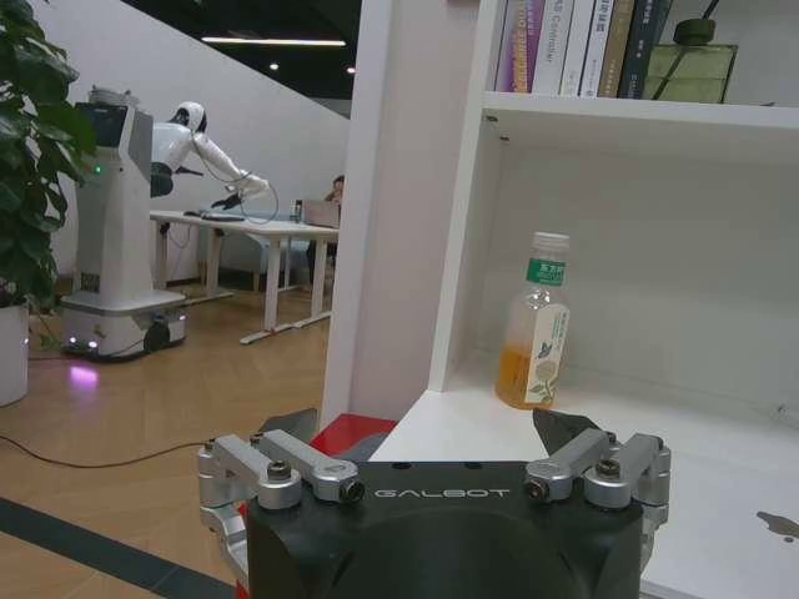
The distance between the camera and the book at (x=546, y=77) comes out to 55.7 centimeters.
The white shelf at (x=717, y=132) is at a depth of 50.1 centimeters.
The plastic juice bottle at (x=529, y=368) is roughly 6.4 centimeters across.
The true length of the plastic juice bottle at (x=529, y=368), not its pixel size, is 20.2 centimeters.
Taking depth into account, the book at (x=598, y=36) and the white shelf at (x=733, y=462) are 47.2 centimeters apart.
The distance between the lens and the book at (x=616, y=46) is 52.6 centimeters.
